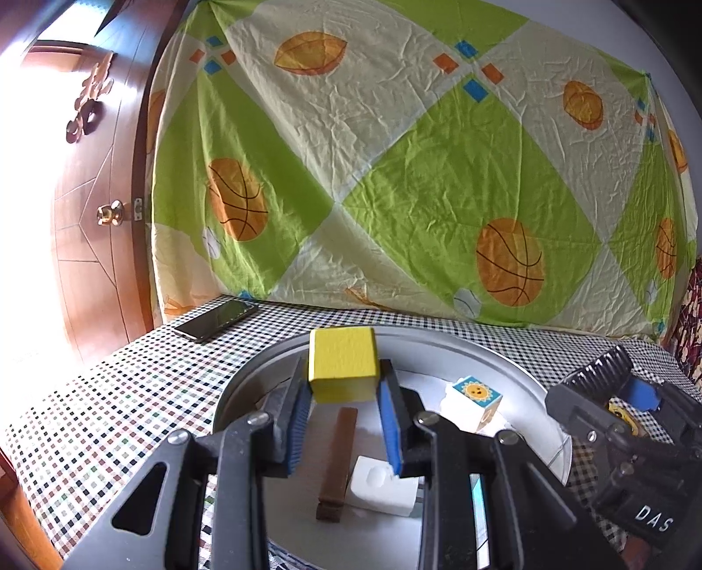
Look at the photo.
<question>Which one's nearer, the basketball-print sheet at [449, 159] or the yellow block at [345, 367]?</question>
<answer>The yellow block</answer>
<question>Give me the depth of the white block at [376, 487]. (in centimeters)</question>
<answer>14.4 cm</answer>
<question>Estimate the yellow block at [345, 367]'s real width, not how big it looks in the image. (in centimeters)</question>
<answer>2.8 cm</answer>
